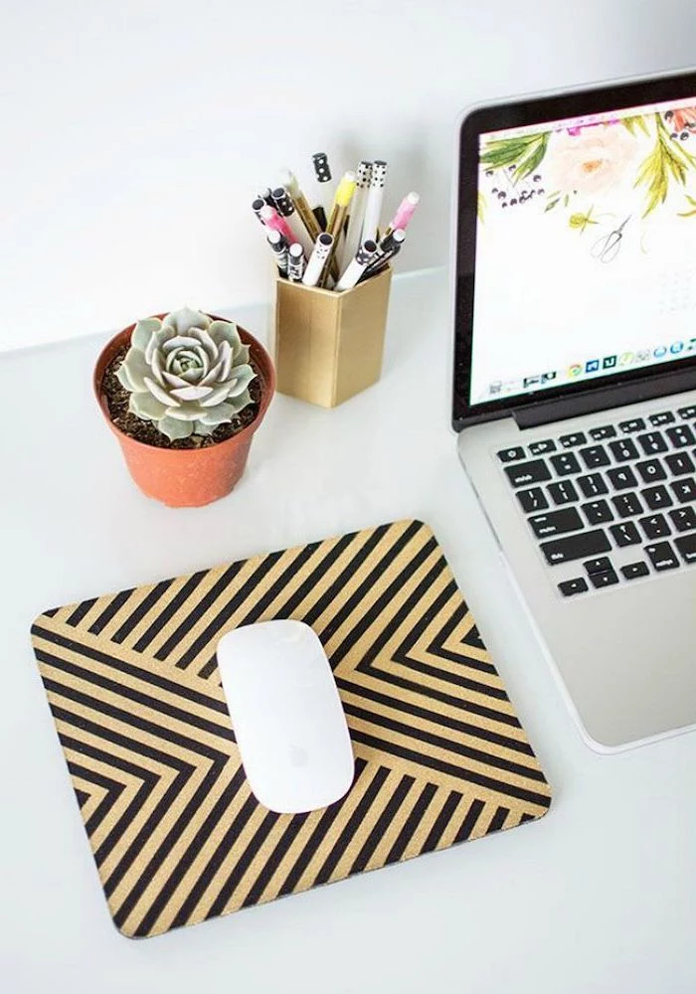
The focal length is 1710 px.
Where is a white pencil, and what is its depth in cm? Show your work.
Pixel: (357, 212)
Endpoints: (347, 264), (364, 159)
Apparent span = √((364 - 347)² + (264 - 159)²) = 106 px
True span ≈ 6.5 cm
Distance from the camera = focal length × true span / apparent span = 1710 × 6.5 / 106 = 104.9 cm
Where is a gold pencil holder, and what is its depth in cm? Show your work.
Pixel: (330, 339)
Endpoints: (292, 396), (387, 268)
Apparent span = √((387 - 292)² + (396 - 268)²) = 159 px
True span ≈ 9.7 cm
Distance from the camera = focal length × true span / apparent span = 1710 × 9.7 / 159 = 104.3 cm
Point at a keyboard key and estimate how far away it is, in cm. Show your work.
Pixel: (576, 547)
Endpoints: (544, 554), (609, 540)
Apparent span = √((609 - 544)² + (554 - 540)²) = 66 px
True span ≈ 3.8 cm
Distance from the camera = focal length × true span / apparent span = 1710 × 3.8 / 66 = 98.5 cm
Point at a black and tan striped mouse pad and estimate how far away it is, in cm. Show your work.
Pixel: (191, 747)
Endpoints: (68, 763), (501, 688)
Apparent span = √((501 - 68)² + (763 - 688)²) = 439 px
True span ≈ 24.2 cm
Distance from the camera = focal length × true span / apparent span = 1710 × 24.2 / 439 = 94.3 cm
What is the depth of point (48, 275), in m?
1.065
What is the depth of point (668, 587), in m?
0.984
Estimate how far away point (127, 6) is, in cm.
94.8
